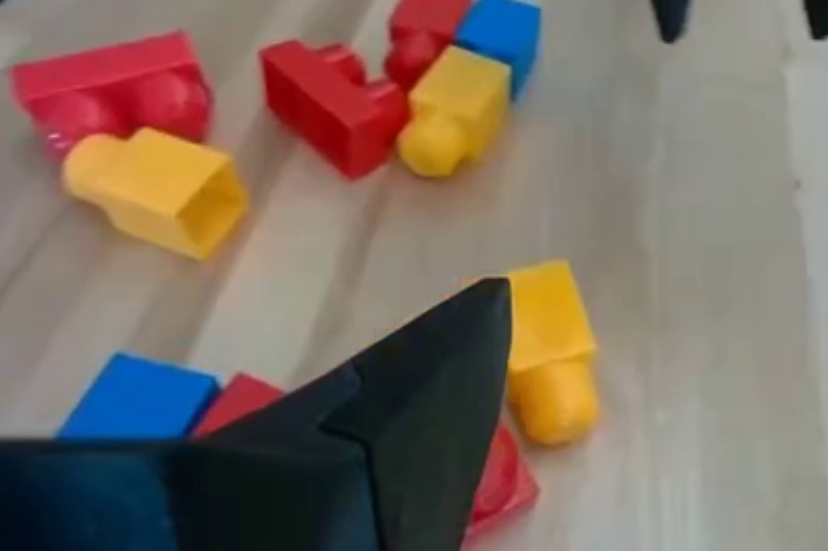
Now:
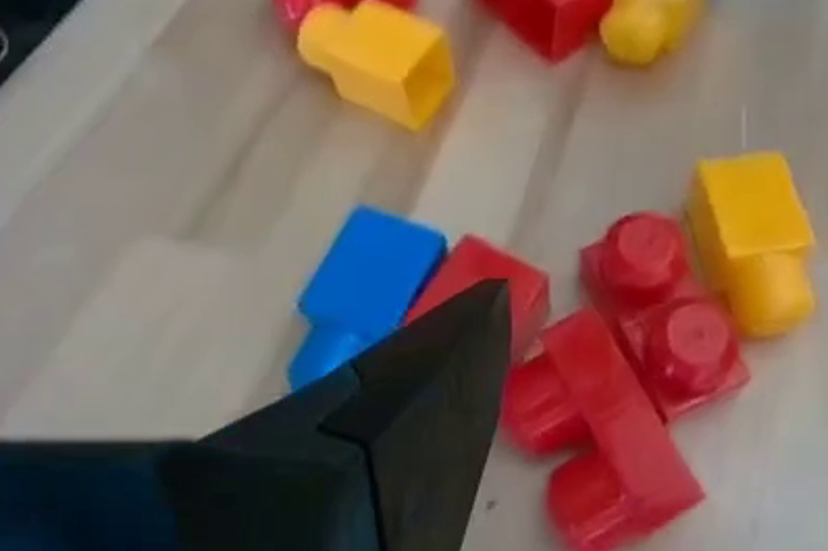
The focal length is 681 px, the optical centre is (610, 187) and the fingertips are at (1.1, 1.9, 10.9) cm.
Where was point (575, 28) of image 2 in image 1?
[373, 145]
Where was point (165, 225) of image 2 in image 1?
out of view
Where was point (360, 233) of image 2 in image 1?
[116, 384]
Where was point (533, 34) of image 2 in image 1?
[332, 152]
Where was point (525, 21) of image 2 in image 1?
[323, 140]
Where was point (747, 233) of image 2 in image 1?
[537, 342]
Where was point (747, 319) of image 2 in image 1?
[537, 429]
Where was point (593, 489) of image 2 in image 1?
out of view
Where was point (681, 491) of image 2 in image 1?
out of view
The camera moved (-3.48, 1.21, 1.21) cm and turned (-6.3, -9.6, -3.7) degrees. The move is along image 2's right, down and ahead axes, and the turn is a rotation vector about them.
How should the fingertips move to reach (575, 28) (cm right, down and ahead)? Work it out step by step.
Match in image 1: (373, 145)
Lens distortion: small
Without the rotation = (373, 145) rotated by (6.3, 9.6, 3.7) degrees = (498, 61)
Parallax in x = 498 - 575 = -77 px
Pixels from centre = 498 - 610 = -112 px
Depth = (focal length * move right - pixels from centre * move ahead) / parallax = (681 * (-3.48) - (-112) * 1.21) / (-77) = (-2369.88 - (-135.52)) / (-77) = -2234.36 / (-77) = 29.0 cm
Right of the camera = (x - centre x) * depth / focal length = (575 - 610) * 29.0 / 681 = -1.5 cm
Down from the camera = (y - centre y) * depth / focal length = (28 - 187) * 29.0 / 681 = -6.8 cm
Offset = (right, down, depth) - fingertips = (-1.5, -6.8, 29.0) - (1.1, 1.9, 10.9) = (-2.6, -8.7, 18.1) cm
Between the fingers? no
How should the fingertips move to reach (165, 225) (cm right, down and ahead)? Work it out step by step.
Match in image 1: out of view, so can't triangulate
Depth: about 24.5 cm
Right of the camera: about -16.2 cm
Down from the camera: about 1.4 cm
Offset = (right, down, depth) - fingertips = (-16.2, 1.4, 24.5) - (1.1, 1.9, 10.9) = (-17.3, -0.5, 13.6) cm
Between the fingers? no
